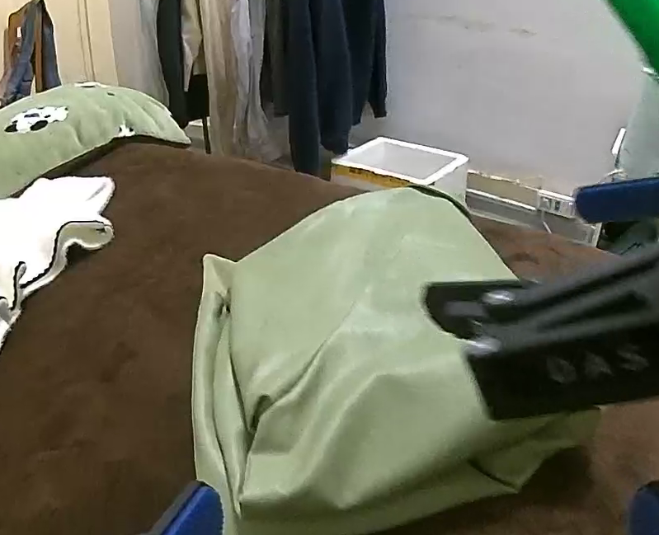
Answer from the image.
Is the spot at pixel (x=388, y=240) or the spot at pixel (x=31, y=73) the nearer one? Tell me briefly. Answer: That would be the spot at pixel (x=388, y=240).
Please report the distance between the lens and the brown bedspread at (x=30, y=475). Tell me briefly. Answer: Its depth is about 36.1 cm.
Checking: how far is the spot at pixel (x=124, y=396) from the spot at pixel (x=379, y=129)? Tell me briefly. Answer: roughly 143.7 cm
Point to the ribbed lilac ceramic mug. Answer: I don't see a ribbed lilac ceramic mug.
